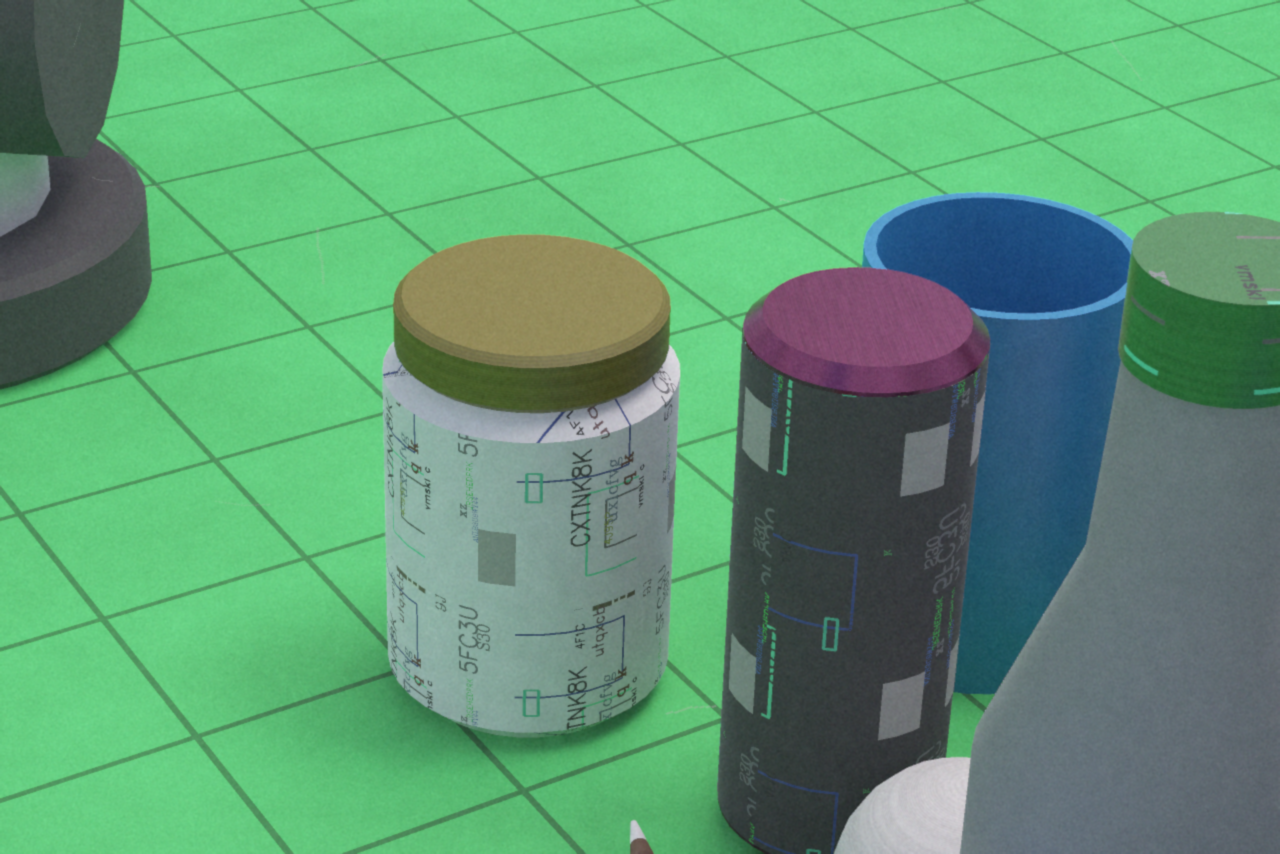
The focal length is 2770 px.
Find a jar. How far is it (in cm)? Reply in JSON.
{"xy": [529, 483], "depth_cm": 63.7}
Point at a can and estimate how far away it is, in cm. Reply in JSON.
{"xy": [845, 546], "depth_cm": 59.0}
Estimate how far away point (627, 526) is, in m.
0.654
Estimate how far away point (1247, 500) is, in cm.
40.8
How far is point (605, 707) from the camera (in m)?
0.677
